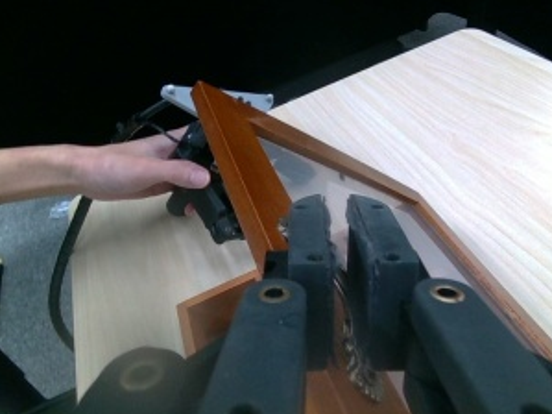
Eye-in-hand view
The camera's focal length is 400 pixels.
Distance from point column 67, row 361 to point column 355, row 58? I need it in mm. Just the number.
1258
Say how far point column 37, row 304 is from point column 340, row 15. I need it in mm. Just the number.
1292
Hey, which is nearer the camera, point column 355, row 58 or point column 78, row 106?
point column 78, row 106
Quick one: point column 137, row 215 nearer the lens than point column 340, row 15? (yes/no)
yes
